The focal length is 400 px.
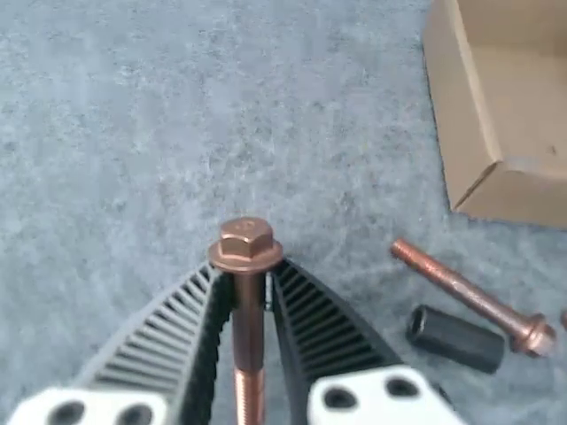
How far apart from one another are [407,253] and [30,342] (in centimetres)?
15.9

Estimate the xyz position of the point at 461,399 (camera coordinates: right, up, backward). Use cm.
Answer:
(7.2, -7.4, -15.7)

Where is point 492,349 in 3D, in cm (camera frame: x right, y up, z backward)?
(8.2, -5.3, -15.3)

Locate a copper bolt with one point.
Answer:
(246,250)

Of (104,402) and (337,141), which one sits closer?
(104,402)

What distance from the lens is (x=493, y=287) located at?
0.592ft

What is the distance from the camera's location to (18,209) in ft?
0.591

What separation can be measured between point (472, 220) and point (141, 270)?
15.6 centimetres

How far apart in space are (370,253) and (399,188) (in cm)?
4.0

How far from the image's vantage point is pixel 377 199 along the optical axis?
0.198 metres

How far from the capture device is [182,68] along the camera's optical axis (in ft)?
0.735

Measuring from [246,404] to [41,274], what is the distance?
0.102 metres

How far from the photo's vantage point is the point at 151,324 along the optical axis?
0.321ft

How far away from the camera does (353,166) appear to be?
206mm

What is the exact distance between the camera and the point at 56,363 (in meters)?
0.153

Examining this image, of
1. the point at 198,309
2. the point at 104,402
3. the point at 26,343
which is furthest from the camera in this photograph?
the point at 26,343

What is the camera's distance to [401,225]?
0.630ft

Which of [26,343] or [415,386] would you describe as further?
[26,343]
